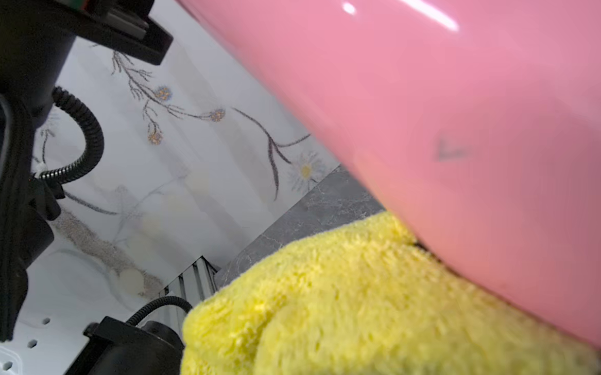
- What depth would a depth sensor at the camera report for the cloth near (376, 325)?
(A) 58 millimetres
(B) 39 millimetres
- A
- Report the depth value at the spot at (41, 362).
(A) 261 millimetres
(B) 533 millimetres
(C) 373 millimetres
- A
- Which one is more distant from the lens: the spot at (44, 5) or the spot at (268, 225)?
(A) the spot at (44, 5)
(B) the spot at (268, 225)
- B
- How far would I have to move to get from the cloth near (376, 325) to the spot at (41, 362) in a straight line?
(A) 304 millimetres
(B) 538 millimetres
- A
